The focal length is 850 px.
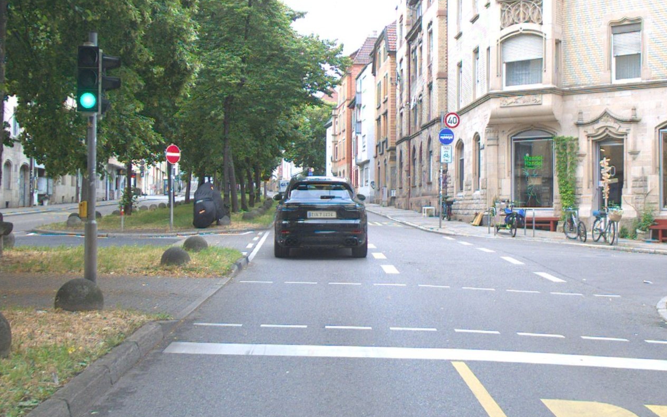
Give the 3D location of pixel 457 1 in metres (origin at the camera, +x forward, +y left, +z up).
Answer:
(39.33, -5.83, 9.24)

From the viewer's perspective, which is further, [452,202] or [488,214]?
[452,202]

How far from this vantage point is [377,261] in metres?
17.2

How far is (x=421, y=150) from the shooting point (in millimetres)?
52348

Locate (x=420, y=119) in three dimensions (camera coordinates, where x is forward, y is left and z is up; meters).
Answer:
(52.79, -5.40, 5.32)

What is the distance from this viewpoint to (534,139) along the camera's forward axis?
32305 mm

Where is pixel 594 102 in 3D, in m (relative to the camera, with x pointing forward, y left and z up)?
(30.69, -9.53, 3.67)

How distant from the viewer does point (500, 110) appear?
105 feet

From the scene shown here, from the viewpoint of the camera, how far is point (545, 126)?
105ft

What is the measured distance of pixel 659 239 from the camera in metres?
28.4

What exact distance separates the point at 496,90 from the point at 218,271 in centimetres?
2074

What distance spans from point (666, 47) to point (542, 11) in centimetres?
470

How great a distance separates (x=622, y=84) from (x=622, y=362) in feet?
78.8

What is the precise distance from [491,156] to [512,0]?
5.74 m

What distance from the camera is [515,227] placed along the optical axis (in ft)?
91.5

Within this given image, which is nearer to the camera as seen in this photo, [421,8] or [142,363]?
[142,363]

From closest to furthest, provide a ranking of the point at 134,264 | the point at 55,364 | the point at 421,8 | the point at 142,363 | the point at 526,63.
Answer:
1. the point at 55,364
2. the point at 142,363
3. the point at 134,264
4. the point at 526,63
5. the point at 421,8

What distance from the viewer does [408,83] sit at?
5641cm

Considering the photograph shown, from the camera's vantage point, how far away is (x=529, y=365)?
24.4ft

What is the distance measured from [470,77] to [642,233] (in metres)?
10.9

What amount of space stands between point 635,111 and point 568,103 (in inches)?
100

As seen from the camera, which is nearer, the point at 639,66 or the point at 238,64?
the point at 238,64

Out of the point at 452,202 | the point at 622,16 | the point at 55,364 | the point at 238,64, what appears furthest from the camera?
the point at 452,202
